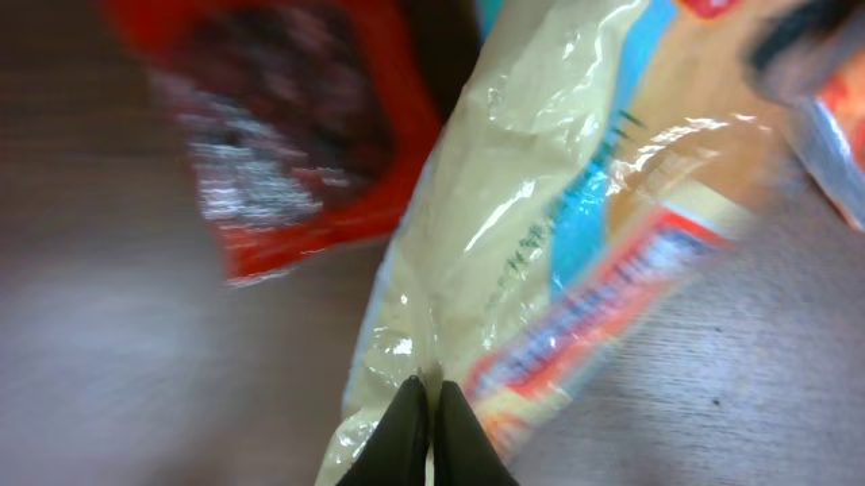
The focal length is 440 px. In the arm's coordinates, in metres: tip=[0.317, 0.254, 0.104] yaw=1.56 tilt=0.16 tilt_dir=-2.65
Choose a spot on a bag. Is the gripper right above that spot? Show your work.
Bag: pixel (602, 176)
Where the gripper would land: (449, 250)
Error right in the picture ≈ 0.064 m
Error up in the picture ≈ 0.036 m
Picture right, in the arm's axes = (cos(yaw), sin(yaw)) = (cos(1.56), sin(1.56)) = (0.011, 1.000)
Picture up, in the arm's axes = (-sin(yaw), cos(yaw)) = (-1.000, 0.011)
Move = error right * picture right + error up * picture up = 0.064 * (0.011, 1.000) + 0.036 * (-1.000, 0.011) = (-0.035, 0.064) m
Target = tip + move = (0.317, 0.254) + (-0.035, 0.064) = (0.282, 0.318) m
Distance to move = sqrt((-0.035)^2 + 0.064^2) = 0.073 m
Lined up (within 0.02 m)? 0.073 >= 0.02, so no
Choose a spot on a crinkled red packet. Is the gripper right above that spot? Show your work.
Crinkled red packet: pixel (292, 93)
Where the gripper would land: (449, 250)
Error right in the picture ≈ -0.055 m
Error up in the picture ≈ 0.066 m
Picture right, in the arm's axes = (cos(yaw), sin(yaw)) = (cos(1.56), sin(1.56)) = (0.011, 1.000)
Picture up, in the arm's axes = (-sin(yaw), cos(yaw)) = (-1.000, 0.011)
Move = error right * picture right + error up * picture up = -0.055 * (0.011, 1.000) + 0.066 * (-1.000, 0.011) = (-0.067, -0.054) m
Target = tip + move = (0.317, 0.254) + (-0.067, -0.054) = (0.250, 0.200) m
Distance to move = sqrt((-0.067)^2 + (-0.054)^2) = 0.086 m
Lined up (within 0.02 m)? 0.086 >= 0.02, so no
